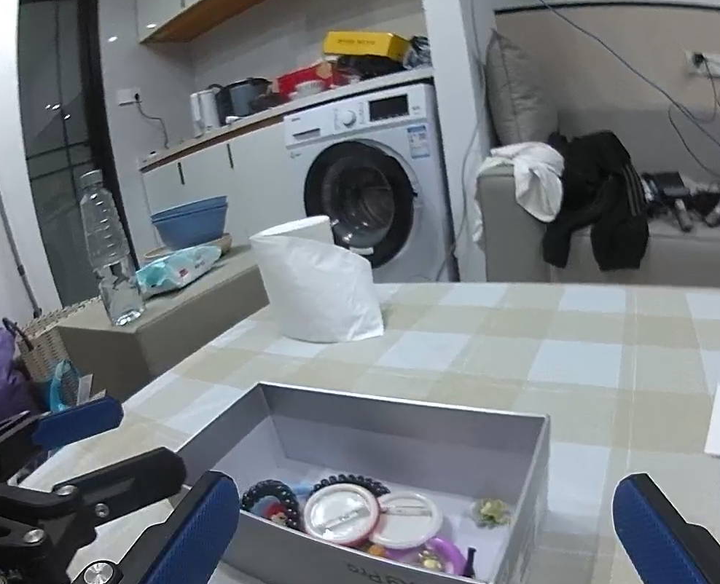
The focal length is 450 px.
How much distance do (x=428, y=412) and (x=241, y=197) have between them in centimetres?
188.5

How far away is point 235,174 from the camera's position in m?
1.924

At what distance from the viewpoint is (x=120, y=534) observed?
0.797 ft

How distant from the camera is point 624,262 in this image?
0.997 m

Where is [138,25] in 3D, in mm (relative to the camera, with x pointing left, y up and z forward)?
(1339, 1570, 2057)

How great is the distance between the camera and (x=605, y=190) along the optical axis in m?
1.124

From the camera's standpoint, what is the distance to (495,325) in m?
0.435

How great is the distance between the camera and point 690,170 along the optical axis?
120.9cm

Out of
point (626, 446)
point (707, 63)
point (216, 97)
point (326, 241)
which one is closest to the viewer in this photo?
point (626, 446)

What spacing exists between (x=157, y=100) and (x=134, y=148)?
0.336 meters

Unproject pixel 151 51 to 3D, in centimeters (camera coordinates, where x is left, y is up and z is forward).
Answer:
(127.3, 144.0, 218.6)

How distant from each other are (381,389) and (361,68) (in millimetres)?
1499

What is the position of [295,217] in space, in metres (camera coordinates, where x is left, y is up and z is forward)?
(0.267, 0.307, 1.819)

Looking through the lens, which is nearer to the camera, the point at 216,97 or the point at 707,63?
the point at 707,63

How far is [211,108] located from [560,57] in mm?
1524

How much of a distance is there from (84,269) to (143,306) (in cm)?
191.3

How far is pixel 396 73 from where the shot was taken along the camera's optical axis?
55.05 inches

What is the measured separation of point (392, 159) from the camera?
4.646ft

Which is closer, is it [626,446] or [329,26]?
[626,446]

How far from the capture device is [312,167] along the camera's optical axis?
1.594 m

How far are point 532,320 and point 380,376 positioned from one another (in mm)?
168

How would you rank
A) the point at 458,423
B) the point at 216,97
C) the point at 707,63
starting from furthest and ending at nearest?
the point at 216,97 → the point at 707,63 → the point at 458,423

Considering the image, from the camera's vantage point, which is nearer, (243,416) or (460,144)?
(243,416)
